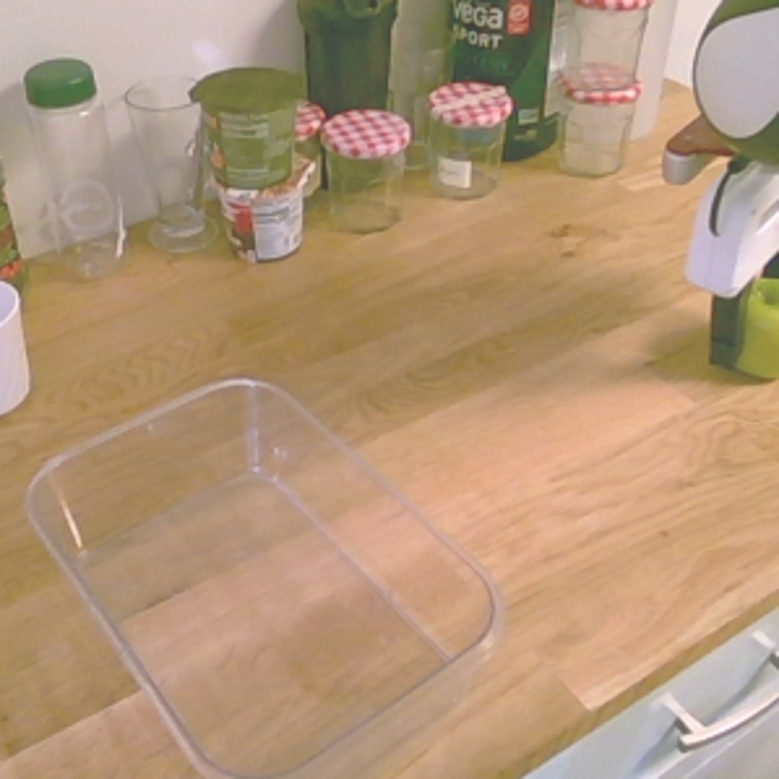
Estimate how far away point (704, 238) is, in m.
0.669
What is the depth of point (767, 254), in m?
0.701
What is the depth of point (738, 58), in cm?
53.5
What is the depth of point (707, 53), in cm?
55.8
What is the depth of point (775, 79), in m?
0.520
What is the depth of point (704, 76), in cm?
56.1
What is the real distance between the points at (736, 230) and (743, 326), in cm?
11.7
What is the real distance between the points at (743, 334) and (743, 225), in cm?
12.8
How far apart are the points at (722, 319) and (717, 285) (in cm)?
8.3
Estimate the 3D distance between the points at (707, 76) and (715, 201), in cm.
11.1
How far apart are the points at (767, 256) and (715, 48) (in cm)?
20.7
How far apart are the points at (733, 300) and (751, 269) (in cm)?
4.8
